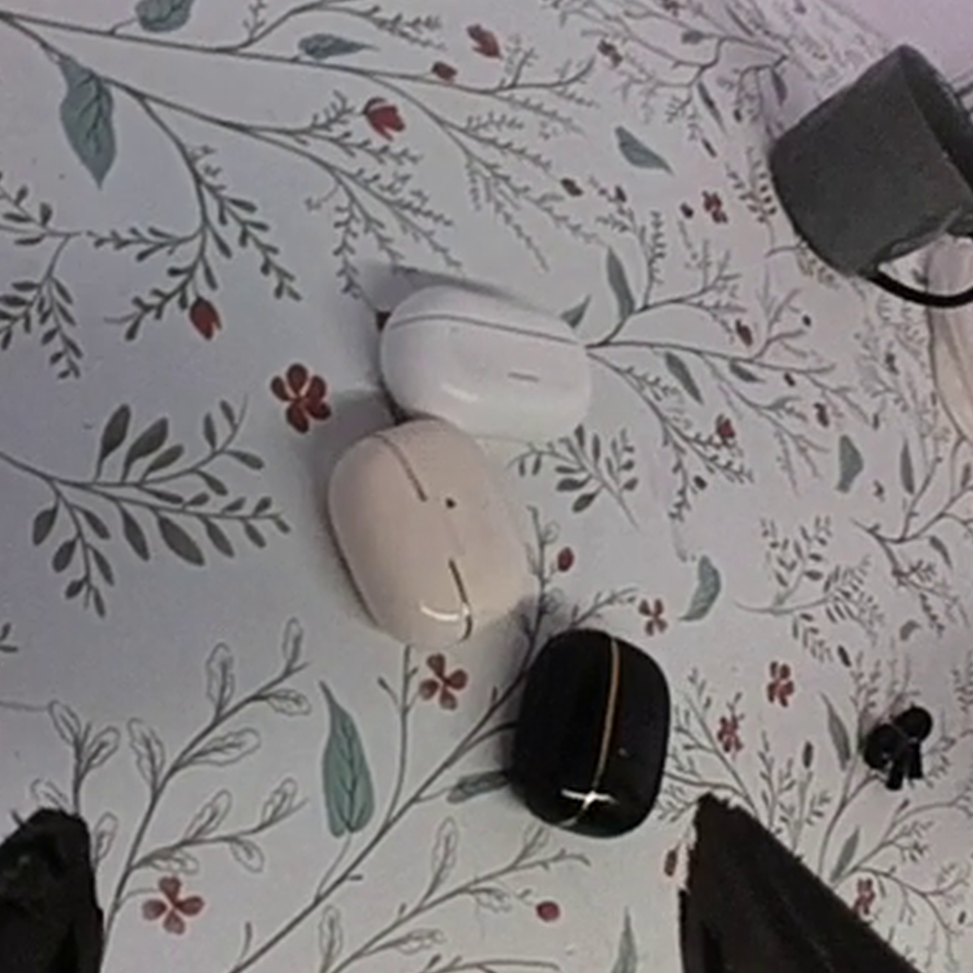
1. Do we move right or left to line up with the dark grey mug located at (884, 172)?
Looks like right.
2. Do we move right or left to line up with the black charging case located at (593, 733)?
Looks like right.
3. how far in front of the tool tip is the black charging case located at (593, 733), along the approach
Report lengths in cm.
Close to 9.9 cm.
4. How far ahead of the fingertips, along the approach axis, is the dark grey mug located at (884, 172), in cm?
Approx. 32.5 cm.
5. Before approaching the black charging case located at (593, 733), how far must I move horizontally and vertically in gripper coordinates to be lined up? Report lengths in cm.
The gripper should go 4.9 cm right and 8.6 cm down.
